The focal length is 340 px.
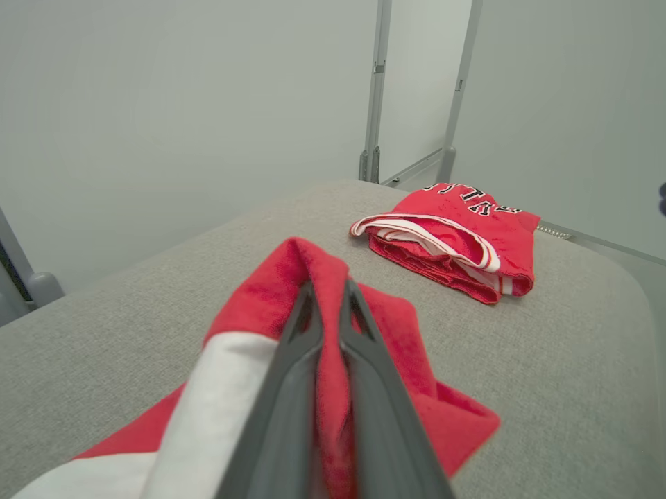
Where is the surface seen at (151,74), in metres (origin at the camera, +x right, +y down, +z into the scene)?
(-0.309, -0.298, 0.587)

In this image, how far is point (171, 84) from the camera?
2.029 ft

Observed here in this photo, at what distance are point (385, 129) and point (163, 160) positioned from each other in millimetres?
792

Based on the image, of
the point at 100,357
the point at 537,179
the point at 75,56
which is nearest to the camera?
the point at 100,357

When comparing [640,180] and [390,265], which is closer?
[390,265]

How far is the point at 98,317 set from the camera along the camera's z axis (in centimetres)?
29.1

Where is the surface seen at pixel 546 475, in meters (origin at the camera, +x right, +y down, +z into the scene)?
(0.133, 0.141, 0.197)

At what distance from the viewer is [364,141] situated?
1.163 metres

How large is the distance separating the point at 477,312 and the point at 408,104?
113.9cm

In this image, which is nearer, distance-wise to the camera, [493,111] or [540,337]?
[540,337]

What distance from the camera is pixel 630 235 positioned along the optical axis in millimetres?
963

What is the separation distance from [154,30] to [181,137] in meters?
0.177

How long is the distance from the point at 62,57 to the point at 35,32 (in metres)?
0.039

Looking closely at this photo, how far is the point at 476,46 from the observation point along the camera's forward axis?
3.360 ft

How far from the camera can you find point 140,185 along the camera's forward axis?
0.640 m

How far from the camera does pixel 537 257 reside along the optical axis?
1.307 feet

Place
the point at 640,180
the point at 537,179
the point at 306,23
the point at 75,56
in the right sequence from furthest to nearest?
the point at 537,179 → the point at 640,180 → the point at 306,23 → the point at 75,56

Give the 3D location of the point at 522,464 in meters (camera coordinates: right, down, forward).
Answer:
(0.120, 0.136, 0.202)

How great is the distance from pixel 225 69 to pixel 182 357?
62.6cm

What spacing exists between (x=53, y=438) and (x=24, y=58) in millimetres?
515

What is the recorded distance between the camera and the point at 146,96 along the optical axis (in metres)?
0.594

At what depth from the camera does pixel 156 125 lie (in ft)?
2.045
